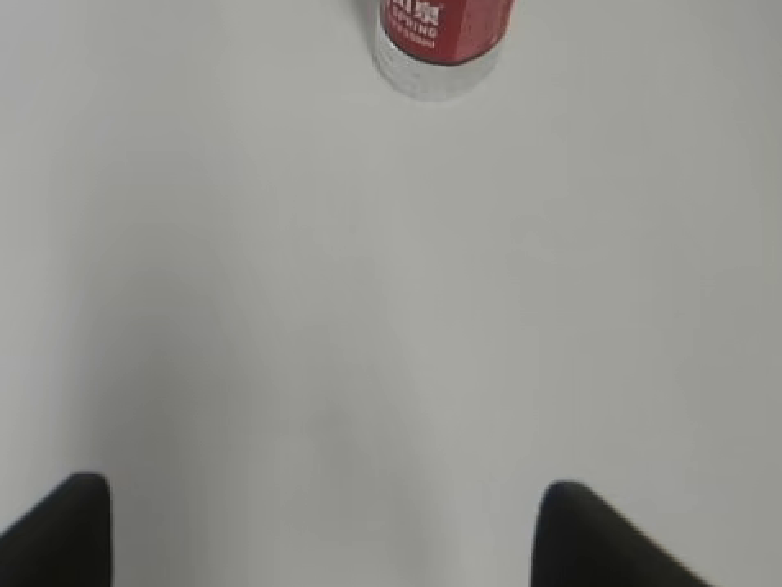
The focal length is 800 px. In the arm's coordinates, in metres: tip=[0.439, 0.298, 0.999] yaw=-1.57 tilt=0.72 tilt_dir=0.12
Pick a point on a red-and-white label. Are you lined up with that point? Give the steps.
Red-and-white label: pixel (440, 25)
Going straight down, the gripper lands at: (379, 577)
Gap right in the picture ≈ 0.031 m
Gap up in the picture ≈ 0.226 m
Picture right, in the arm's axes = (cos(yaw), sin(yaw)) = (cos(-1.57), sin(-1.57)) = (0.001, -1.000)
Picture up, in the arm's axes = (-sin(yaw), cos(yaw)) = (1.000, 0.001)
Move = gap right * picture right + gap up * picture up = 0.031 * (0.001, -1.000) + 0.226 * (1.000, 0.001) = (0.226, -0.031) m
Target = tip + move = (0.439, 0.298) + (0.226, -0.031) = (0.665, 0.267) m
Length of the move = sqrt(0.226^2 + (-0.031)^2) = 0.228 m
Lined up (within 0.02 m)? 0.228 >= 0.02, so no
